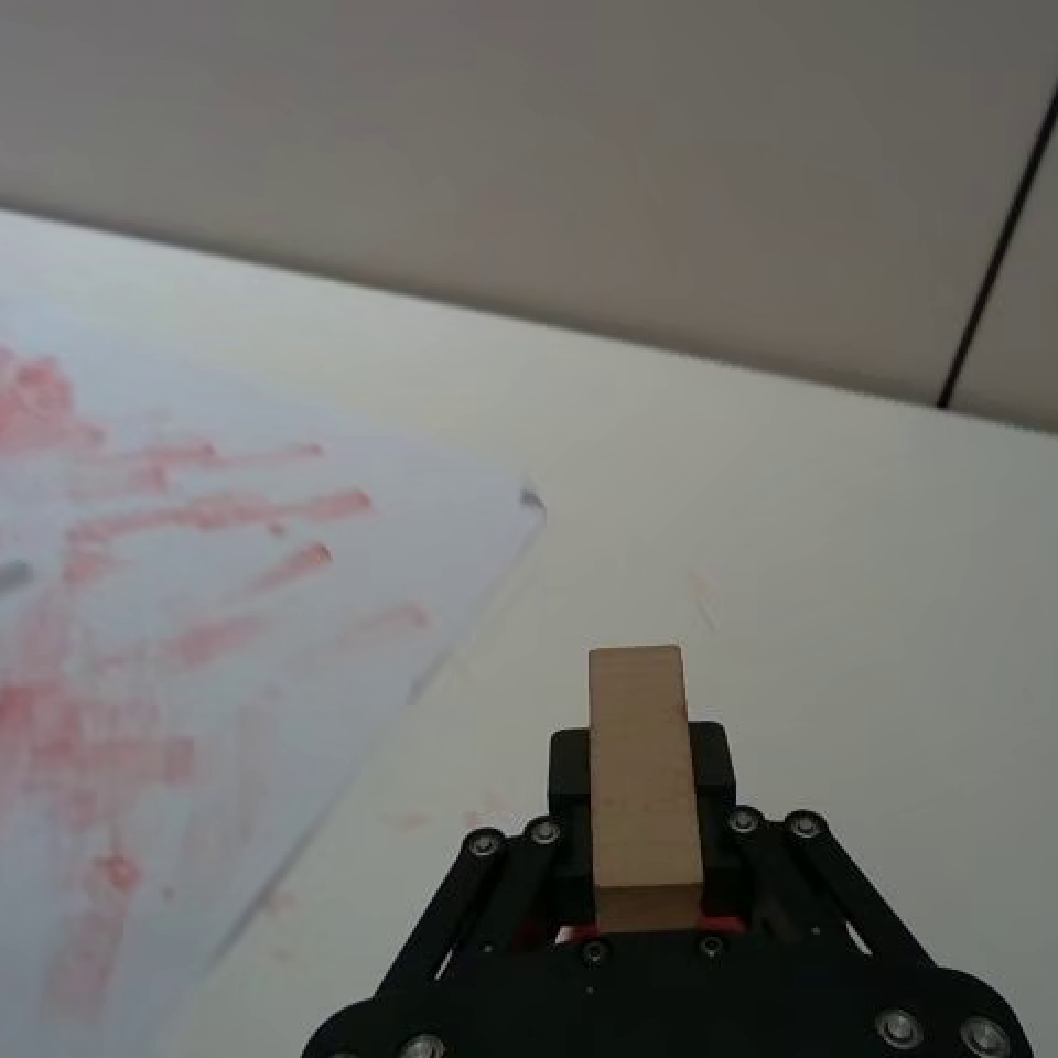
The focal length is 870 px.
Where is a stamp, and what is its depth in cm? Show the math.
Pixel: (640, 761)
Edge pixels: (589, 791), (695, 786)
Apparent size = sqrt((695 - 589)**2 + (791 - 786)**2) = 106 px
True size ~ 1.8 cm
Depth = focal length * true size / apparent size = 870 * 1.8 / 106 = 14.8 cm
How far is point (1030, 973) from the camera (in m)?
0.202
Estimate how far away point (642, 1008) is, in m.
0.103
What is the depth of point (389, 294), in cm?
40.0
